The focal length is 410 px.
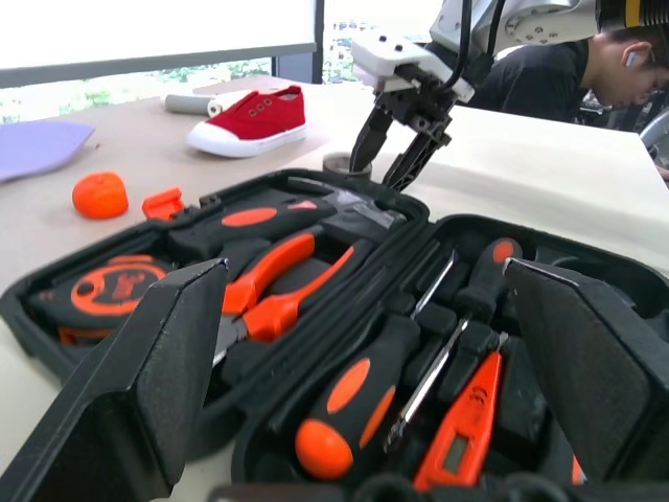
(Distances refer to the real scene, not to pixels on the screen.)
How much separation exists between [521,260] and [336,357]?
9.6cm

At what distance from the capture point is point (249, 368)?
0.515 feet

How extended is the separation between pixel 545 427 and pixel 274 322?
4.54 inches

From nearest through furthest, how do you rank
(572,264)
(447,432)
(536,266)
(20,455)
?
1. (20,455)
2. (536,266)
3. (447,432)
4. (572,264)

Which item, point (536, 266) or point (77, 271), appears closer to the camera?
point (536, 266)

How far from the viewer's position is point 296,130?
1.694ft

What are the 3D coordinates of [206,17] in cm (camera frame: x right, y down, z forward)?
(-28.0, -51.5, 88.8)

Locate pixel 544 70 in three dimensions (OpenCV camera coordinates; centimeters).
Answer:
(47.1, -41.3, 92.1)

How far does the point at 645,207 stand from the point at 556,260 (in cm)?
22.0

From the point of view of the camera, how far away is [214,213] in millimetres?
280

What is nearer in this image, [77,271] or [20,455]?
[20,455]

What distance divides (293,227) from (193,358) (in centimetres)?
19.4

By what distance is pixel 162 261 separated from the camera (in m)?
0.224

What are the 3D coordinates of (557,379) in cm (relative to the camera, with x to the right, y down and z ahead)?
(4.4, 2.5, 8.0)

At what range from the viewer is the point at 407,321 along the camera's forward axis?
0.193 meters

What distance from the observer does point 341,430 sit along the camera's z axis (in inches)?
5.58

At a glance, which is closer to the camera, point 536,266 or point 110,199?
point 536,266

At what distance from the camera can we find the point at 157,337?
6.4 centimetres

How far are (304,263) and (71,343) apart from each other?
0.395ft

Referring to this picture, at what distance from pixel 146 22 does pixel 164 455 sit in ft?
3.133

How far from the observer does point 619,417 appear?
64 mm

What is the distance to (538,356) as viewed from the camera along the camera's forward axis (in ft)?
0.288

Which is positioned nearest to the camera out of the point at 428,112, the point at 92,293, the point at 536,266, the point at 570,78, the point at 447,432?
the point at 536,266
